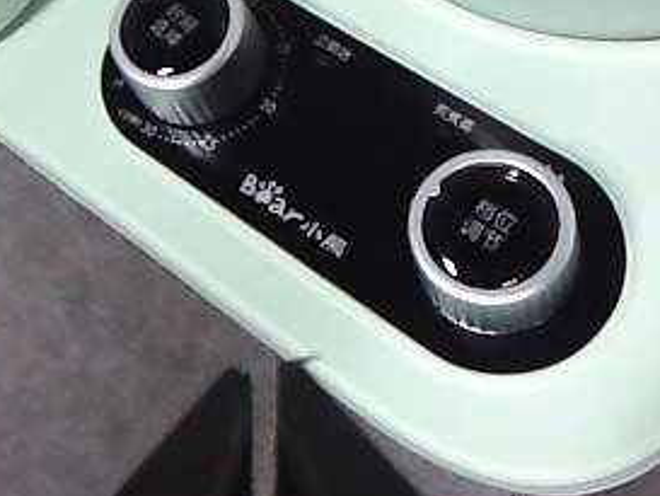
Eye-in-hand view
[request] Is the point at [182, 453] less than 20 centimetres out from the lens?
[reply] Yes.
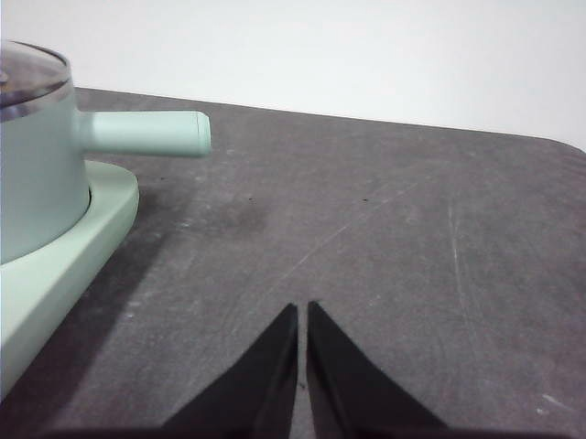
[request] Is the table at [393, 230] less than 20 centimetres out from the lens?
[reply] No.
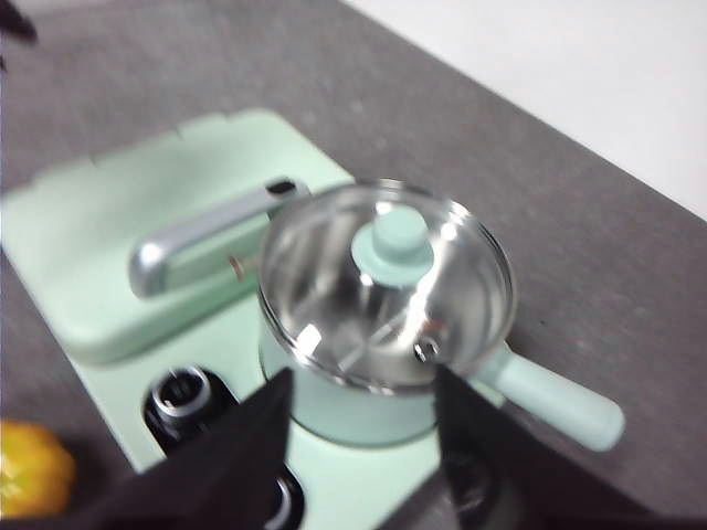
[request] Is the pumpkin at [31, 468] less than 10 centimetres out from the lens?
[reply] No.
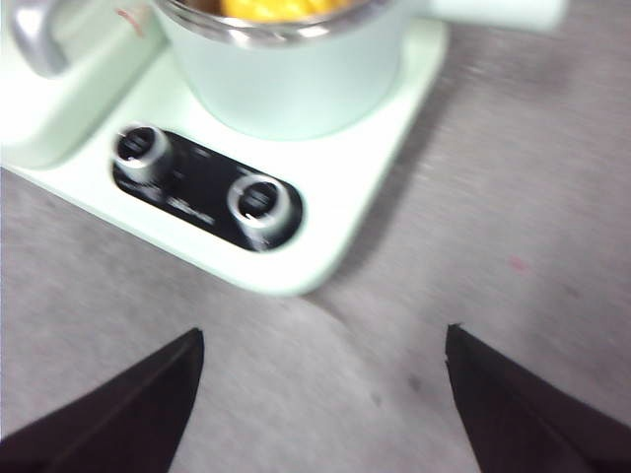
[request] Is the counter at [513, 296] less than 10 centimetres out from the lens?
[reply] No.
